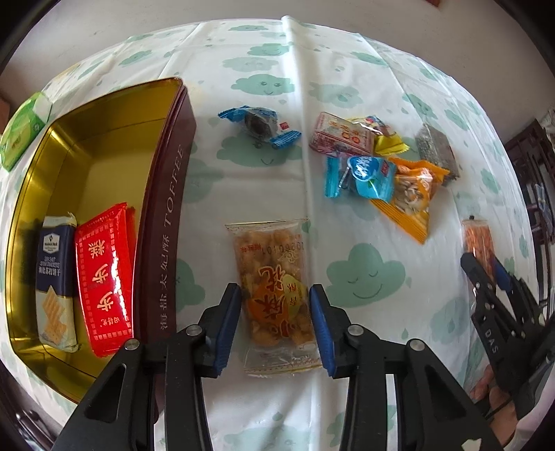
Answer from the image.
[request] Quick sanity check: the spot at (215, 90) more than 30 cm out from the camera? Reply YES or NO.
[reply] NO
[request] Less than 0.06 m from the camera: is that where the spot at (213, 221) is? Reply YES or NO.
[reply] NO
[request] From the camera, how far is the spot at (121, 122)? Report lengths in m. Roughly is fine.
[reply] Approximately 0.15 m
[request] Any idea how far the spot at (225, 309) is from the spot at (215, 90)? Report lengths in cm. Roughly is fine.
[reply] Approximately 21 cm
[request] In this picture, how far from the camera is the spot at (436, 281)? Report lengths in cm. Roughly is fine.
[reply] Approximately 15 cm
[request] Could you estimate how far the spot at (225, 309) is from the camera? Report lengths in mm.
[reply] Approximately 93 mm
